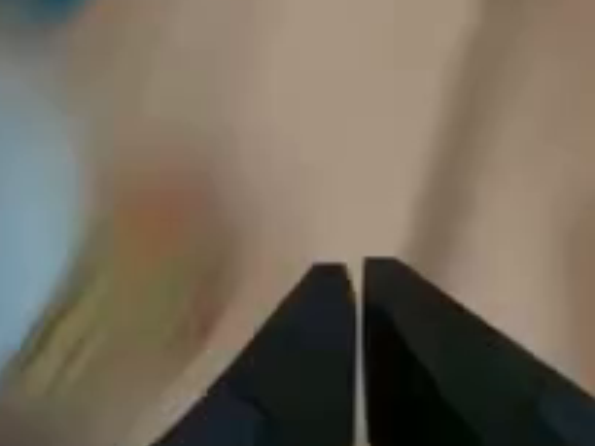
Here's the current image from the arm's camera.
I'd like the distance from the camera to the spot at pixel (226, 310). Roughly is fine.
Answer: 27 cm
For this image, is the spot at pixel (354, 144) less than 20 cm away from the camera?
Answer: no
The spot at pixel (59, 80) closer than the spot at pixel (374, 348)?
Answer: no
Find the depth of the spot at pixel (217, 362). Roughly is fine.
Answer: 27 cm
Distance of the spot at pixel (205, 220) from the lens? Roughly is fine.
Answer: 27 cm
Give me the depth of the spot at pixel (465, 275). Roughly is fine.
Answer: 30 cm
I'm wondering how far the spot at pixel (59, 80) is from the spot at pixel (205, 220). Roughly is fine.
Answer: 7 cm
